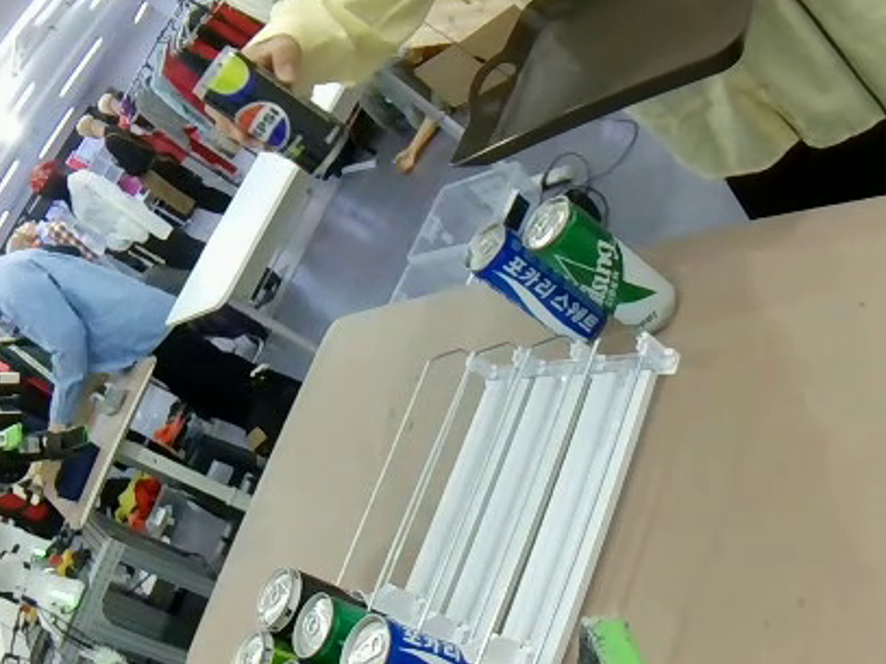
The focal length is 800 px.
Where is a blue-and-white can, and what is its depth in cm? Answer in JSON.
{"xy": [497, 260], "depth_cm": 63.8}
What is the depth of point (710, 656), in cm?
46.3
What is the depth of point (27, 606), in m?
2.513
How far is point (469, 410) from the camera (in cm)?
80.5
